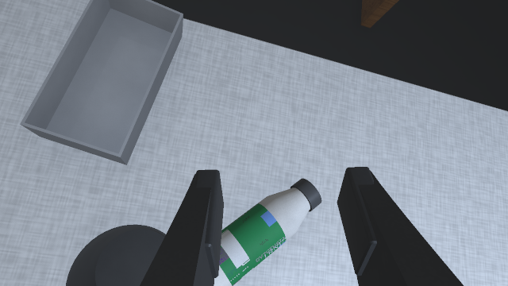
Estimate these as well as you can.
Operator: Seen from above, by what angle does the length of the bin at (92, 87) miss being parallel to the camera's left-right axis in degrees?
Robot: 73
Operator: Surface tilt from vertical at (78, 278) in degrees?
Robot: 3
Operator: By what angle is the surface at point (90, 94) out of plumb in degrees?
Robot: 90
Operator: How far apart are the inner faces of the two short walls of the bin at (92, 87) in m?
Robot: 0.14
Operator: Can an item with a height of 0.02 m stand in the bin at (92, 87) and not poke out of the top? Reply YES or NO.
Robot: YES
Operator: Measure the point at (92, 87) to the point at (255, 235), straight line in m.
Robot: 0.20
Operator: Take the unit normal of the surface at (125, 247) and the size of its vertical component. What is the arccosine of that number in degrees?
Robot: 0
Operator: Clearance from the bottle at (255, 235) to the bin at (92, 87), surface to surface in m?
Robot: 0.10
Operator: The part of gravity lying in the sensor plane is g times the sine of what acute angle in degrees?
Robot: 20
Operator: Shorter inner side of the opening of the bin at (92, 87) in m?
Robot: 0.07
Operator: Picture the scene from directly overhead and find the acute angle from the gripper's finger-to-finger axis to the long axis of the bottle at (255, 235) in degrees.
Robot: 35
